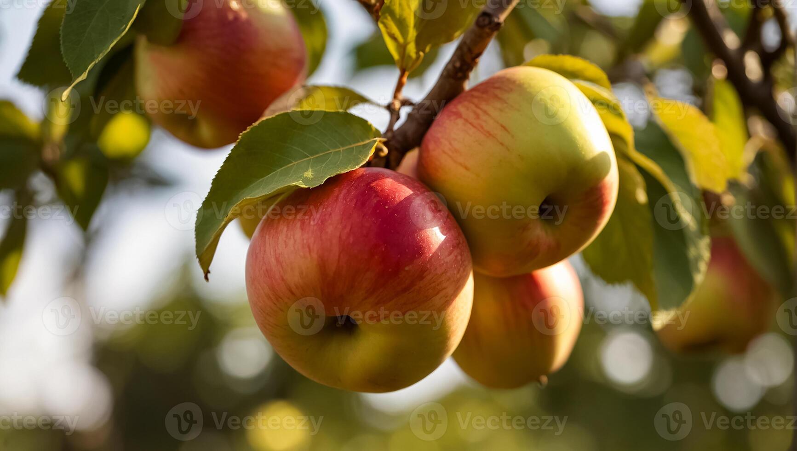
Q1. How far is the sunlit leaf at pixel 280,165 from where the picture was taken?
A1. Roughly 24.4 centimeters.

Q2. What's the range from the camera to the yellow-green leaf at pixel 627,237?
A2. Roughly 30.2 centimeters.

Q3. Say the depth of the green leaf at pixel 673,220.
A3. Roughly 30.5 centimeters.

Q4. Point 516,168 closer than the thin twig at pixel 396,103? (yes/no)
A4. Yes.

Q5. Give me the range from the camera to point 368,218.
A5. Roughly 22.8 centimeters.

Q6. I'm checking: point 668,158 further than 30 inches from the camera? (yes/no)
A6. No.

